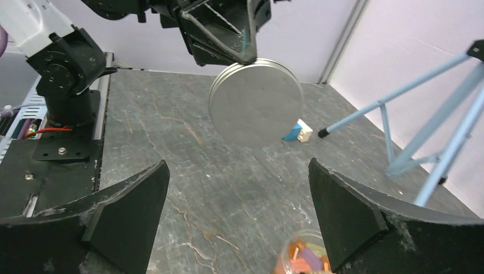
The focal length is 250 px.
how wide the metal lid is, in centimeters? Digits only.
7.9
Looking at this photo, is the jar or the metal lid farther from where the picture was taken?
jar
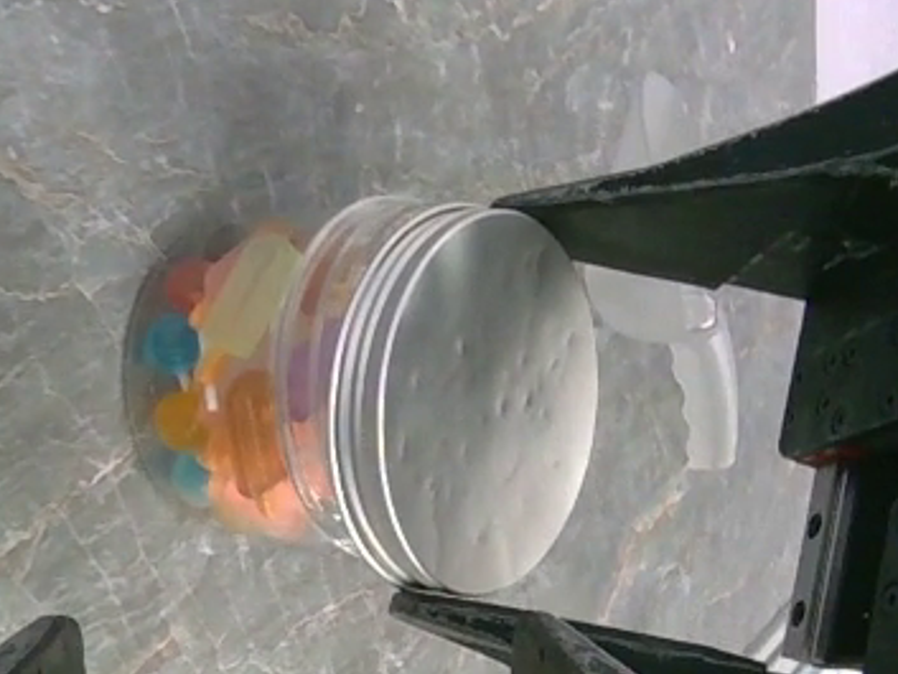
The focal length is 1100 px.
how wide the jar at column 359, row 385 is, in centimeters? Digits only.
7.7
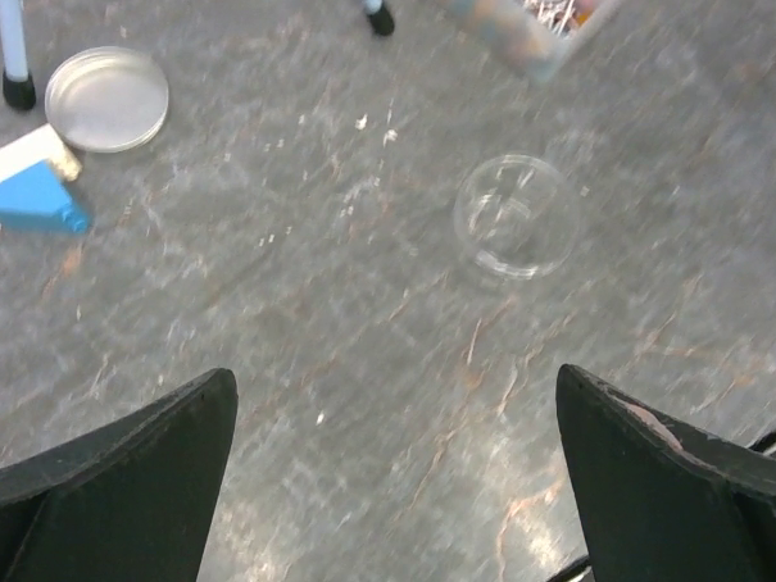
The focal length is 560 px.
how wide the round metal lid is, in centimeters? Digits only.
8.3
